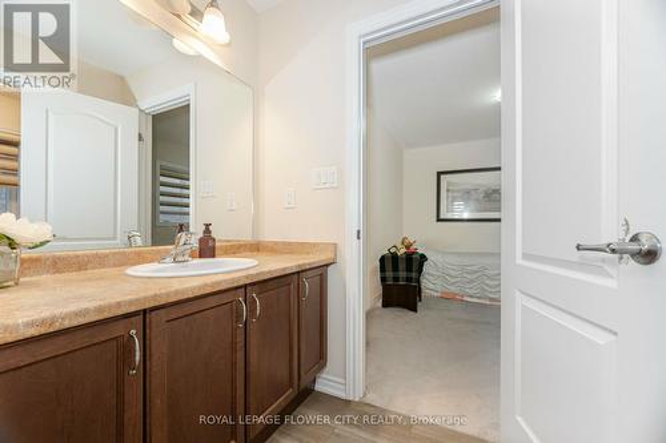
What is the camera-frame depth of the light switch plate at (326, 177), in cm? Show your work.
Opposite edges: (311, 177), (338, 177)
Actual span parallel to the image plane ≈ 16.3 cm
Span in pixels = 338 - 311 = 27 px
Focal length ≈ 280 px
Distance from the camera = focal length * actual span / span in pixels = 280 * 16.3 / 27 = 169.0 cm
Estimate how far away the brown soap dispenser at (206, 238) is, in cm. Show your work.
Opposite edges: (207, 222), (207, 258)
Actual span parallel to the image plane ≈ 18.8 cm
Span in pixels = 258 - 222 = 36 px
Distance from the camera = focal length * actual span / span in pixels = 280 * 18.8 / 36 = 146.2 cm
